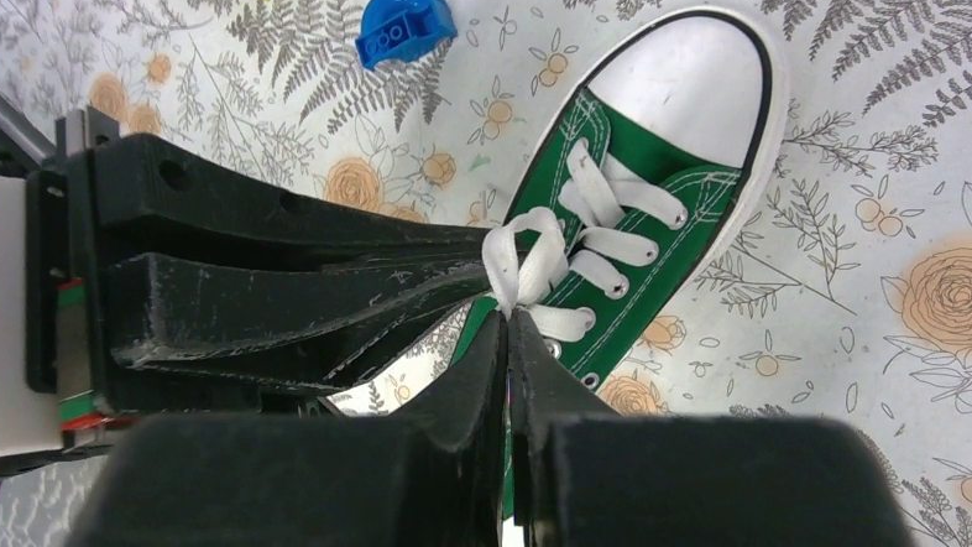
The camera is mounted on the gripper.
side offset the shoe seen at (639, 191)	right by 5 centimeters
